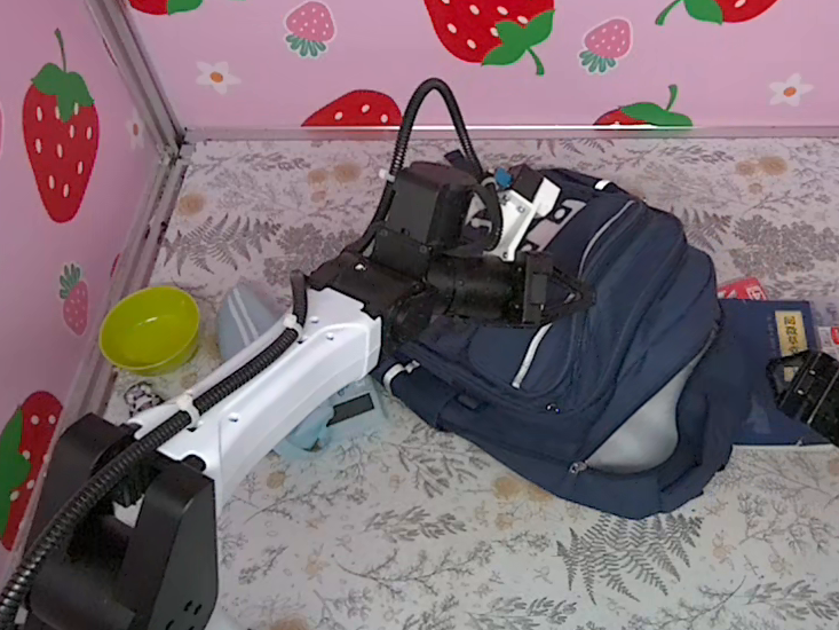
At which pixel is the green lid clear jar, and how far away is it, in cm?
(150, 338), 100.9 cm
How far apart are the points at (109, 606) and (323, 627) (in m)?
0.42
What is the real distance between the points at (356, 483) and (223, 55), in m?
0.63
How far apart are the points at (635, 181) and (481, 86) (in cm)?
26.4
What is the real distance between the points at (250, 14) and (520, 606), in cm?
80.7
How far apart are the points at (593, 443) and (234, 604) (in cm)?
39.1
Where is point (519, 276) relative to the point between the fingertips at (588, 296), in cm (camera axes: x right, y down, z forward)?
-6.6, -2.5, -8.0
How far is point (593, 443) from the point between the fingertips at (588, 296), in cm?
14.4
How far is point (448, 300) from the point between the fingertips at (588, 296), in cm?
15.4
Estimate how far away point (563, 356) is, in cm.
79.2
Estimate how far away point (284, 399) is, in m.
0.53
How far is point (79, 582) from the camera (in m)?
0.45
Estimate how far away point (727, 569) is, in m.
0.85
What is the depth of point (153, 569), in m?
0.44
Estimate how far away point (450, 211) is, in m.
0.68
